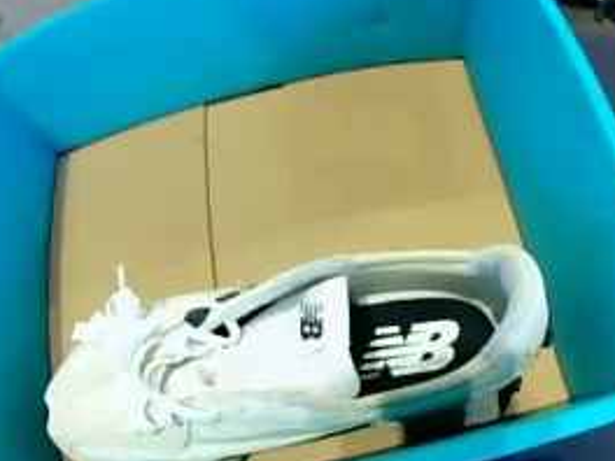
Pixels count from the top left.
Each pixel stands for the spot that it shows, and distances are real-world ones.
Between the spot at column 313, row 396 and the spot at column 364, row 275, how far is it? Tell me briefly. Somewhere around 7.1 centimetres.
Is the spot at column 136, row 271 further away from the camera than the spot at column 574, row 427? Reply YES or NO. YES.
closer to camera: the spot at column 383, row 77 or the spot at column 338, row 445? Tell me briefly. The spot at column 338, row 445, it seems.
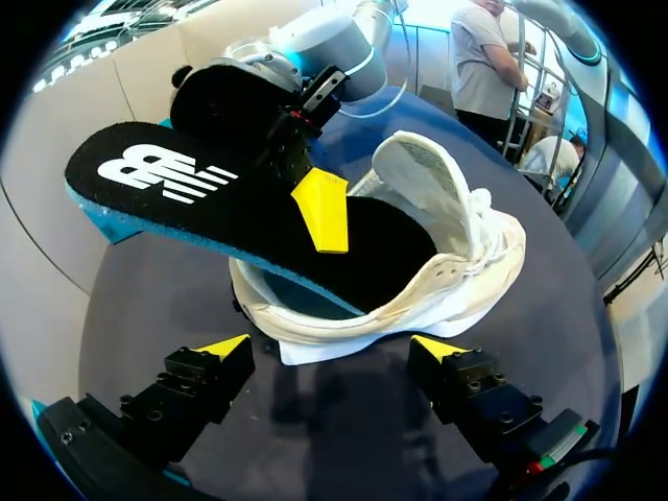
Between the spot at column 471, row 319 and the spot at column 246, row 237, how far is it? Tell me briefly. Somewhere around 19.4 centimetres.
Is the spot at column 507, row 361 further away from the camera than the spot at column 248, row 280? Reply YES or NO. YES.
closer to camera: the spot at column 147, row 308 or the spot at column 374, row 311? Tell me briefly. The spot at column 374, row 311, it seems.
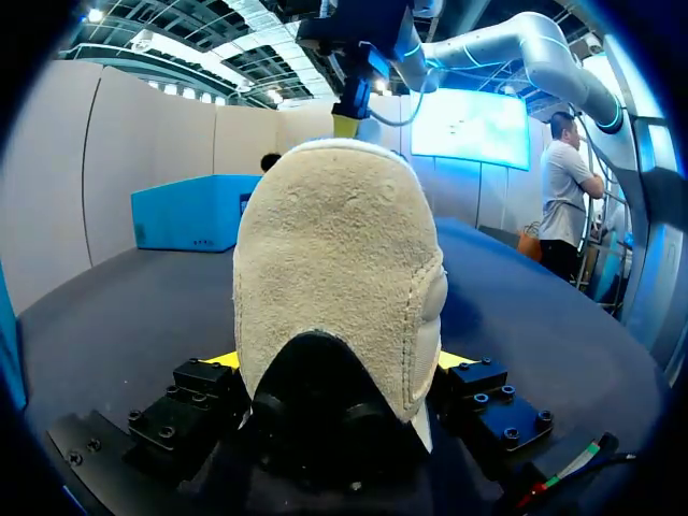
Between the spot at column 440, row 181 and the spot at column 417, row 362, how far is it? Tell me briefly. Somewhere around 212.4 centimetres.
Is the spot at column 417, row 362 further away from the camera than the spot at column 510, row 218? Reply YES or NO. NO.
